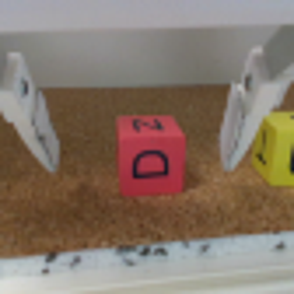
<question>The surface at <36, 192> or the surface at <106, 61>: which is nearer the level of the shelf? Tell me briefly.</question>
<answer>The one that's lower is the surface at <36, 192>.</answer>
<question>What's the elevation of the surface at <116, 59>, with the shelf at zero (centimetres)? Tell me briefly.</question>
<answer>The surface at <116, 59> is 3.0 cm above the shelf.</answer>
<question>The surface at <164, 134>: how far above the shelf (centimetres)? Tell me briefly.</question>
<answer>Relative to the shelf, the height of the surface at <164, 134> is 3.4 cm.</answer>
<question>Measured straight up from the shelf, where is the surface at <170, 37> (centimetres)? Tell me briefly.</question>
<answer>Relative to the shelf, the height of the surface at <170, 37> is 5.5 cm.</answer>
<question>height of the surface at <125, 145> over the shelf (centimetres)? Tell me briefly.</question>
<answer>The surface at <125, 145> is 3.0 cm above the shelf.</answer>
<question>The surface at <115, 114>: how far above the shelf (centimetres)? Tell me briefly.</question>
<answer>The surface at <115, 114> is 0.0 cm above the shelf.</answer>
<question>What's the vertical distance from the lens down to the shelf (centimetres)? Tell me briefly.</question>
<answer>The lens's height over the shelf is 9.9 cm.</answer>
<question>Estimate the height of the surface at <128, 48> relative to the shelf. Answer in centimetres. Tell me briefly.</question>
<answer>Relative to the shelf, the height of the surface at <128, 48> is 4.2 cm.</answer>
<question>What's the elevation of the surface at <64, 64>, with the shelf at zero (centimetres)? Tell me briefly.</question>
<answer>Relative to the shelf, the height of the surface at <64, 64> is 2.3 cm.</answer>
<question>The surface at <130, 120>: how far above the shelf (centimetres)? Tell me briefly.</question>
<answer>Measured up from the shelf, the surface at <130, 120> is at 3.4 cm.</answer>
